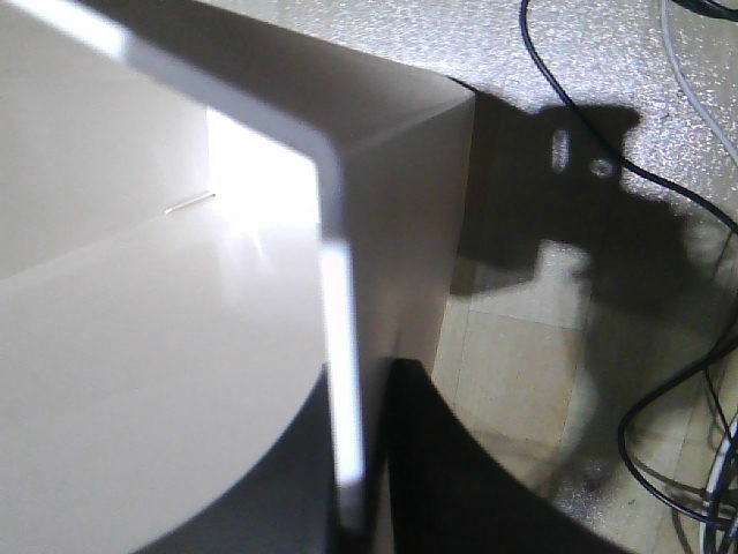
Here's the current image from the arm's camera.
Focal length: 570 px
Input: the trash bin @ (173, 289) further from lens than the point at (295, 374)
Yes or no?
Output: Yes
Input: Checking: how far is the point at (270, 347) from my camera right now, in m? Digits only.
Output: 0.354
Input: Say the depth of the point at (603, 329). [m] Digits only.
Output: 0.630
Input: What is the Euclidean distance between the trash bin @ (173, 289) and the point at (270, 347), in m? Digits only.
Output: 0.104
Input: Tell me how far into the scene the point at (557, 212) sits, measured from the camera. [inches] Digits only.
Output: 24.2
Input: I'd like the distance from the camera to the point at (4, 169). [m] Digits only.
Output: 0.364
